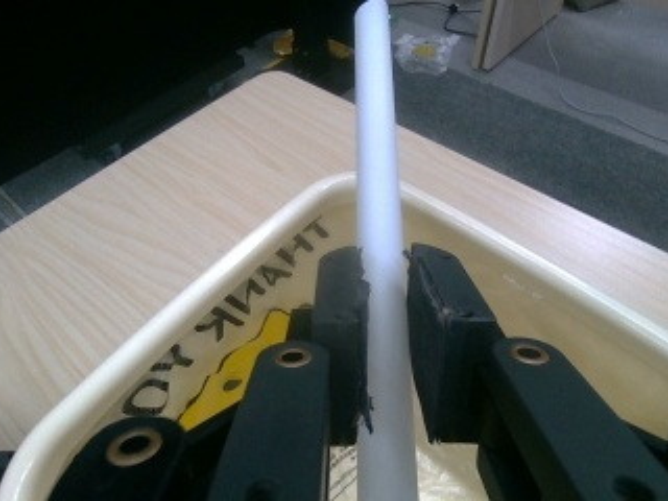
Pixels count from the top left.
Query: camera to pixel 245,186 distance pls
Roughly is fine.
Result: 0.39 metres.
Query: hey which is further back, pixel 468,145 or pixel 17,431
Result: Pixel 468,145.
Query: Which sits in front relative to the camera, pixel 211,161 or pixel 226,378?
Result: Pixel 226,378.
Query: Pick the nearer of pixel 395,90 and pixel 97,46.
Result: Pixel 97,46.
Query: Please give distance of pixel 17,431 from pixel 211,161. Roughly is fine.
Result: 0.24 metres.
